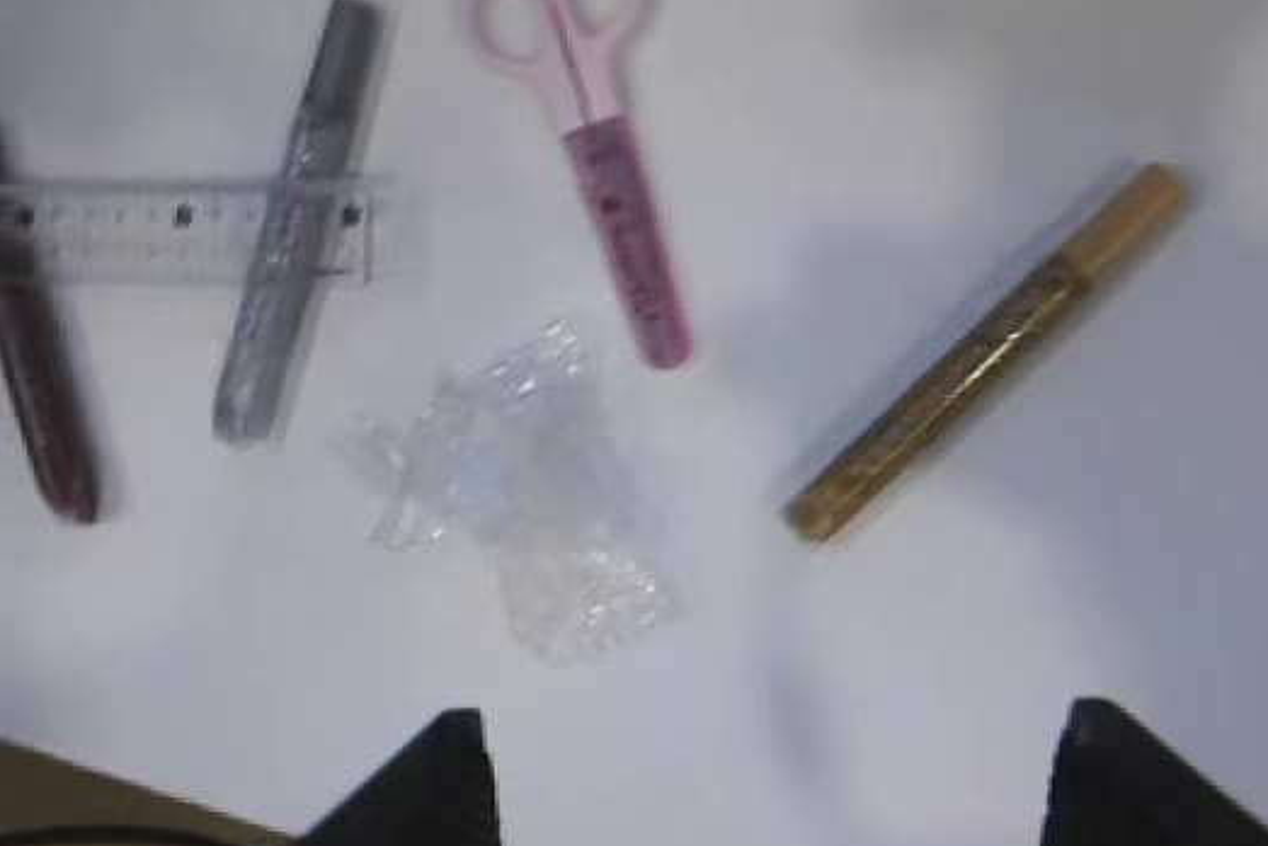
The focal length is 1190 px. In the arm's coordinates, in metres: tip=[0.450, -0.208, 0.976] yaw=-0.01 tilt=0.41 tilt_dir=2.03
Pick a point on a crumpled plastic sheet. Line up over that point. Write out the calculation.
Crumpled plastic sheet: at (517, 510)
Spot straight below the gripper: (890, 536)
Offset right in the picture ≈ -0.101 m
Offset up in the picture ≈ 0.005 m
Picture right, in the arm's axes = (cos(yaw), sin(yaw)) = (cos(-0.01), sin(-0.01)) = (1.000, -0.010)
Picture up, in the arm's axes = (-sin(yaw), cos(yaw)) = (0.010, 1.000)
Move = offset right · picture right + offset up · picture up = -0.101 · (1.000, -0.010) + 0.005 · (0.010, 1.000) = (-0.101, 0.006) m
New position = tip + move = (0.450, -0.208) + (-0.101, 0.006) = (0.349, -0.202) m
Distance to move = √((-0.101)² + 0.006²) = 0.101 m
Lined up before moving (within 0.02 m)? 0.101 ≥ 0.02, so no
